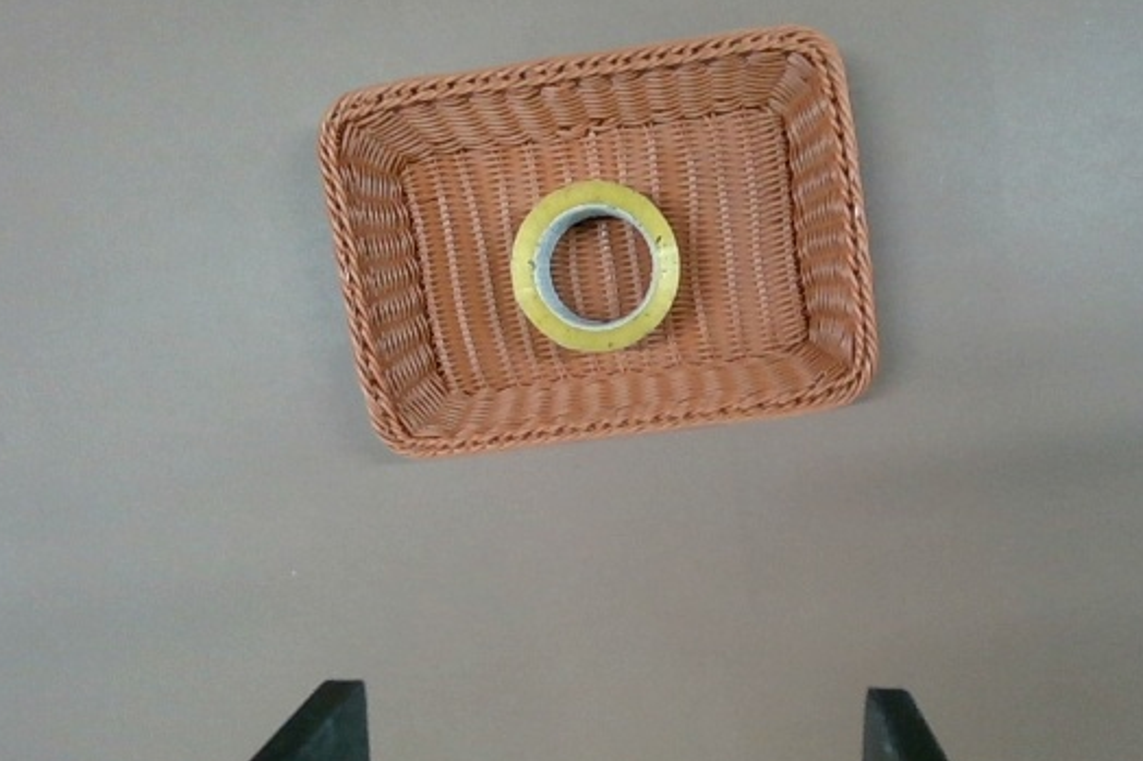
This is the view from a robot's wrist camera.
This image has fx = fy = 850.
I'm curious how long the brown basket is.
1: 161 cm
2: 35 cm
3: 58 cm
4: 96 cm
2: 35 cm

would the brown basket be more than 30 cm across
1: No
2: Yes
1: No

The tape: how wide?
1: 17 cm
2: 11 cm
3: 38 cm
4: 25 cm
2: 11 cm

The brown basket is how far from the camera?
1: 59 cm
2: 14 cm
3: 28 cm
1: 59 cm

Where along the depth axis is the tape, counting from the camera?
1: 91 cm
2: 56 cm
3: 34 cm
2: 56 cm

